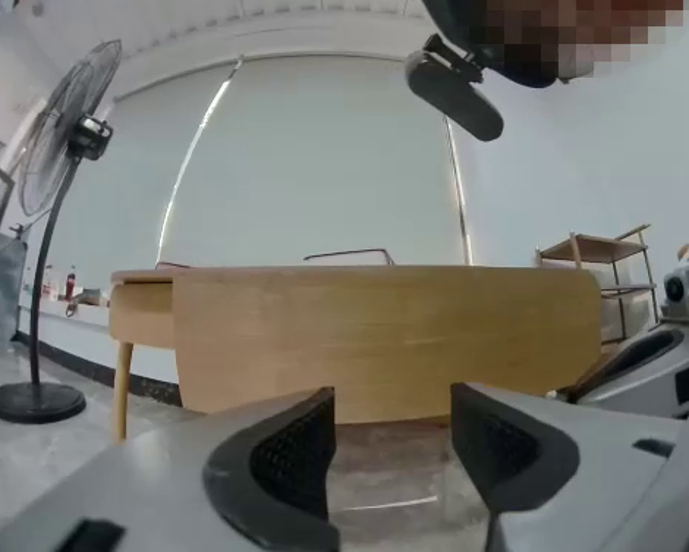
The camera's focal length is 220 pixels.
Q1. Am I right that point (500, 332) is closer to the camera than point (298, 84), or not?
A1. yes

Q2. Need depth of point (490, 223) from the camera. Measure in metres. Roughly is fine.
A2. approximately 0.9m

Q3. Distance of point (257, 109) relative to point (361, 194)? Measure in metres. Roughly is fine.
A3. approximately 1.1m

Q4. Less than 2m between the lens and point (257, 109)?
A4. yes

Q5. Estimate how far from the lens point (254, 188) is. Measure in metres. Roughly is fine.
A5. approximately 1.2m

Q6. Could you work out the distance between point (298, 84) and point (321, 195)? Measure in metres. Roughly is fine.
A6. approximately 1.1m

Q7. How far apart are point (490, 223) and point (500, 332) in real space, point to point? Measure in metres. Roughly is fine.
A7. approximately 1.0m

